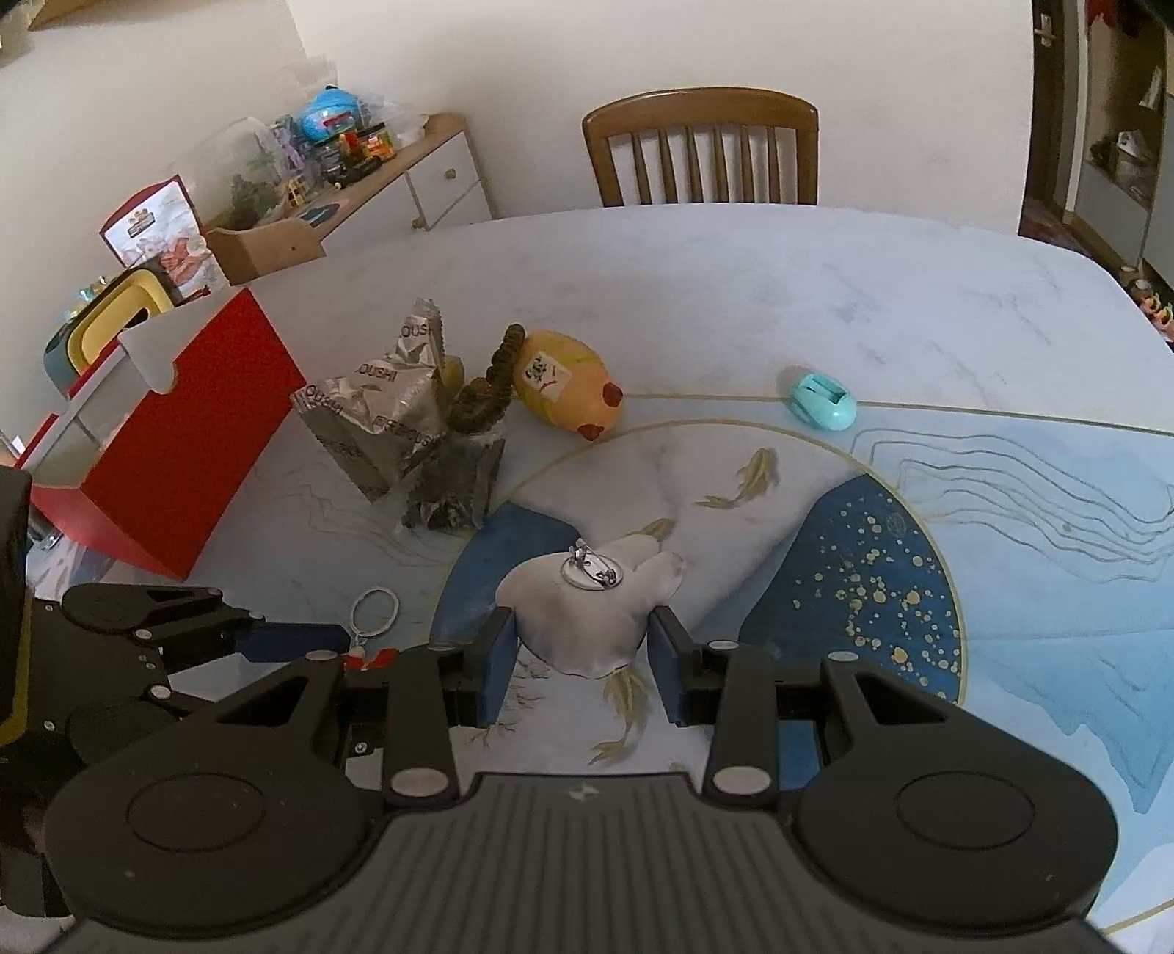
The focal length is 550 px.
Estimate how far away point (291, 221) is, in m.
0.64
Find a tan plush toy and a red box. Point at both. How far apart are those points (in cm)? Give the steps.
Tan plush toy: pixel (564, 382), depth ≈ 28.2 cm
Red box: pixel (148, 498), depth ≈ 28.3 cm
Gap across the image ≈ 28.6 cm
Depth gap = 28.3 − 28.2 = 0.1 cm
Distance = √(gap across the image² + depth gap²) = √(28.6² + 0.1²) = 28.6 cm
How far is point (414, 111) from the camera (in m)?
0.95
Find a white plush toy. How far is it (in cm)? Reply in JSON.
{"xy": [588, 634], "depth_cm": 13.0}
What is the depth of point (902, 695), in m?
0.07
